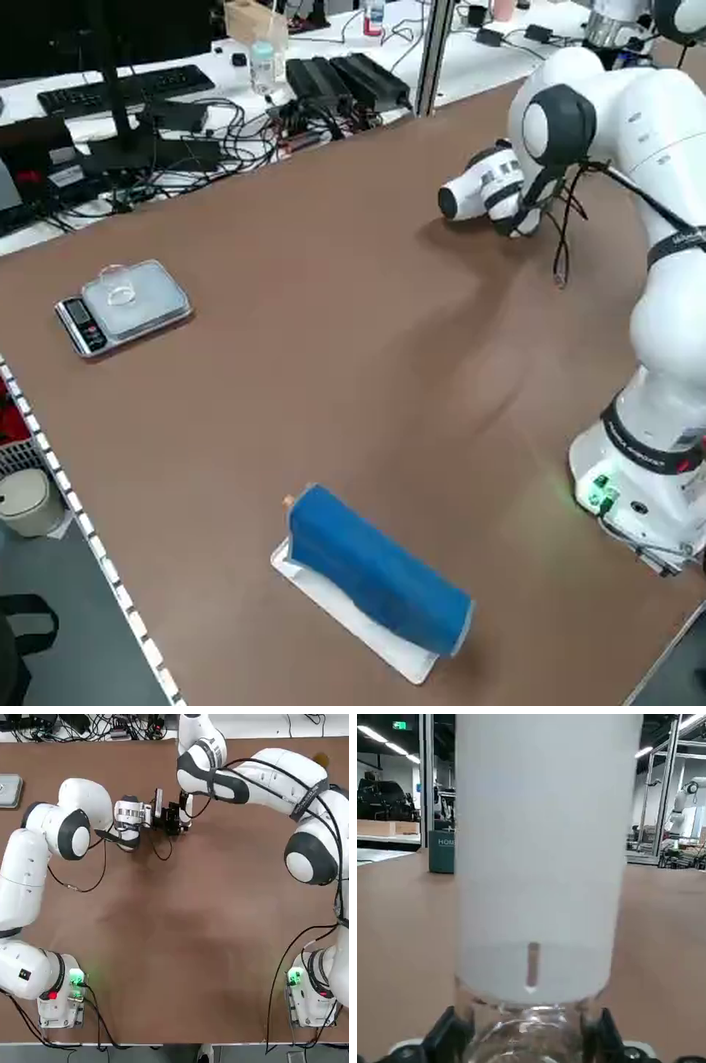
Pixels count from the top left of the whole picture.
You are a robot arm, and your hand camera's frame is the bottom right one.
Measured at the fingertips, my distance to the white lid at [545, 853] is 89 mm.
